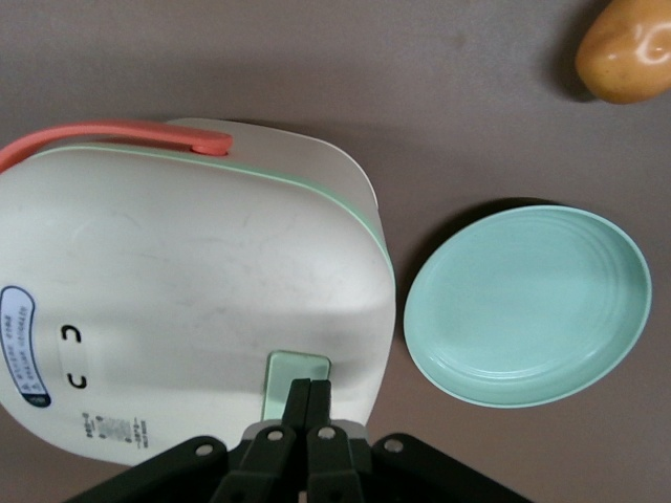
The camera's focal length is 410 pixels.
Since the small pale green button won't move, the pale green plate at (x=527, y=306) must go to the left in the image to meet it.
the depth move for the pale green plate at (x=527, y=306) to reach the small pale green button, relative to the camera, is closer
